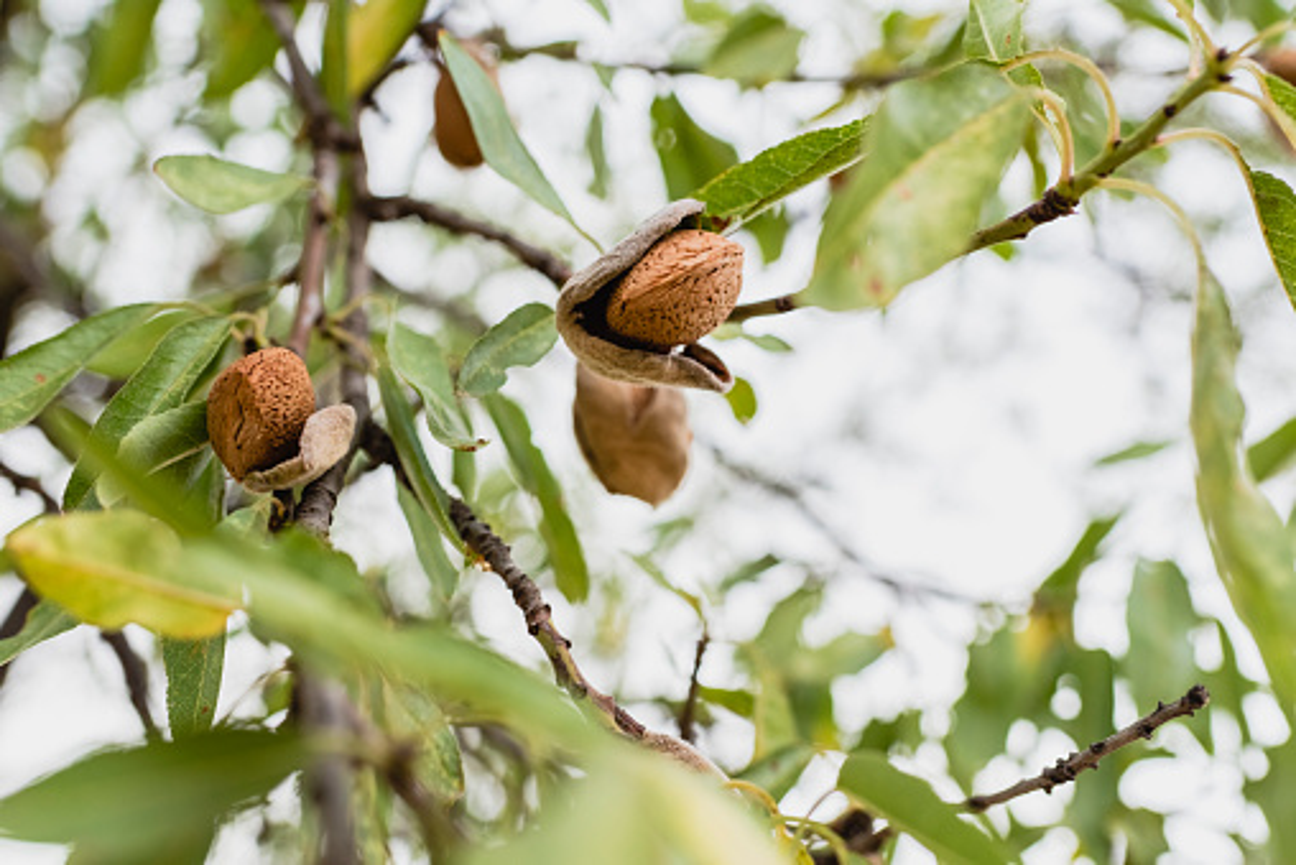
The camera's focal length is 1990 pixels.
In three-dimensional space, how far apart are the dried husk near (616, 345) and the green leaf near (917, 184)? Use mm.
84 millimeters
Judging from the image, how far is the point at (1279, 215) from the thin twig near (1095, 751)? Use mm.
114 millimeters
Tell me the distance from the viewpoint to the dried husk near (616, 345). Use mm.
400 millimeters
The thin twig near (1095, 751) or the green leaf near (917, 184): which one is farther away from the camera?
the thin twig
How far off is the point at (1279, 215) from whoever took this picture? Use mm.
386 millimeters
